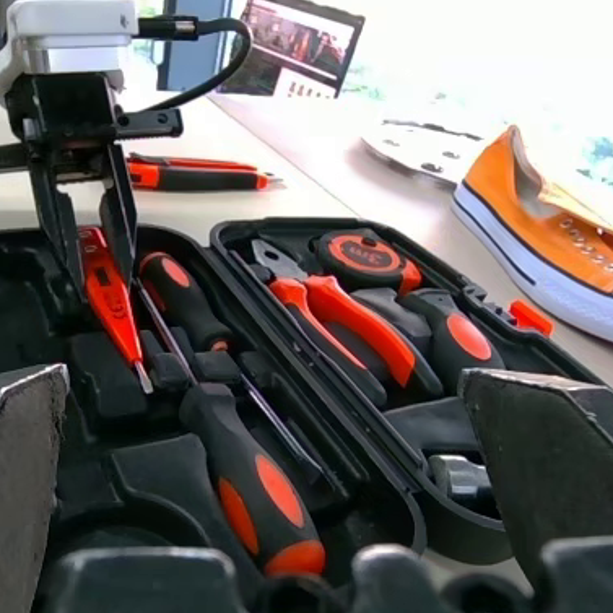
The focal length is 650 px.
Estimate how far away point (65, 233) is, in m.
0.296
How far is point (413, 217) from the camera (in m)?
0.534
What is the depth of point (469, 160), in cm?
67.5
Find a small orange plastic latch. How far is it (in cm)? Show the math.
Position in the image: (529, 317)
Edges: (511, 306), (550, 334)
Apparent span = sqrt((550 - 511)^2 + (334 - 306)^2) = 48 px
Physical span: about 2.6 cm
Depth = focal length * physical span / apparent span = 650 * 2.6 / 48 = 35.2 cm
